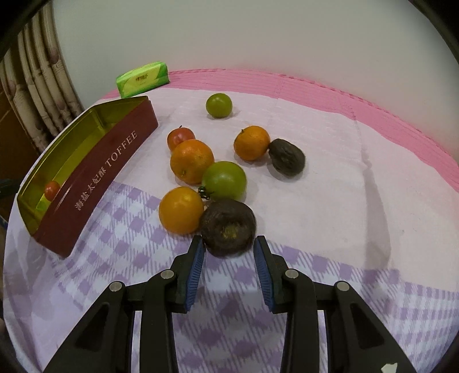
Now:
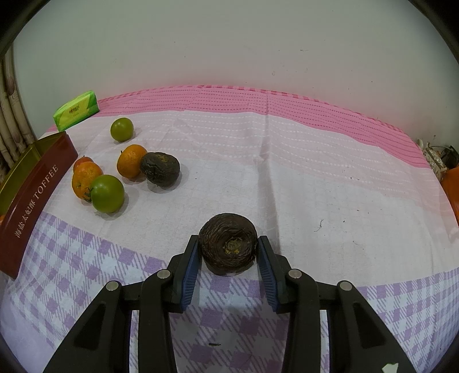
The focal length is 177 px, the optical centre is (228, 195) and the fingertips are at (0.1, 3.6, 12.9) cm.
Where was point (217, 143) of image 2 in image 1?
[322, 140]
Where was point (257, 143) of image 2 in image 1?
[357, 148]
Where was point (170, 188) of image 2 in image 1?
[294, 178]
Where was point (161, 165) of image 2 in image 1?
[295, 155]
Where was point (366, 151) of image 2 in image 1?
[425, 170]
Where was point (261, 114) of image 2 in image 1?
[349, 118]
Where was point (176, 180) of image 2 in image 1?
[301, 171]
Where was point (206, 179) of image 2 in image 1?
[324, 175]
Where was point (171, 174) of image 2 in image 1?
[299, 165]
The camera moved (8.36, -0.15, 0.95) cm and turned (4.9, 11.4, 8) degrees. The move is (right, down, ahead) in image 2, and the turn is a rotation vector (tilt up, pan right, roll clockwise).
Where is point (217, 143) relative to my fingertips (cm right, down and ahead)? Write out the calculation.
In image 1: (322, 140)
Lens distortion: too large to triangulate
Depth ≈ 20.7 cm
Right of the camera ≈ -1.4 cm
Down from the camera ≈ -6.2 cm
From the fingertips = (right, down, depth) - fingertips = (-1.4, -6.2, 20.7) - (0.1, 3.6, 12.9) = (-1.5, -9.8, 7.8) cm
Between the fingers? no
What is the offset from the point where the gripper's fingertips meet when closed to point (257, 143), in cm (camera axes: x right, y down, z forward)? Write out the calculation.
In image 1: (357, 148)
Lens distortion: too large to triangulate
Depth ≈ 20.5 cm
Right of the camera ≈ 3.5 cm
Down from the camera ≈ -6.3 cm
From the fingertips = (right, down, depth) - fingertips = (3.5, -6.3, 20.5) - (0.1, 3.6, 12.9) = (3.4, -9.9, 7.6) cm
Between the fingers? no
